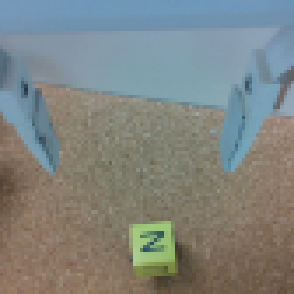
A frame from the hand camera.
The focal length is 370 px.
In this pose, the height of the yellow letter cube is 6.8 cm.
